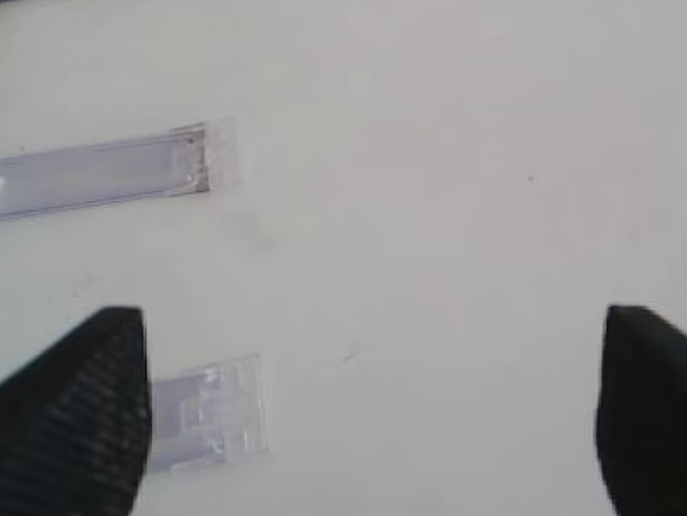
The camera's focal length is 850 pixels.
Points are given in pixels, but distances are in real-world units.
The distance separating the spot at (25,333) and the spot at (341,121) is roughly 156 millimeters.
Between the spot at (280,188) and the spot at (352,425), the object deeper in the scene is the spot at (280,188).
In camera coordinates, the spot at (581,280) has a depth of 334 millimeters.
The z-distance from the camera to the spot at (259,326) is 324 millimeters.
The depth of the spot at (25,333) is 323 millimeters.
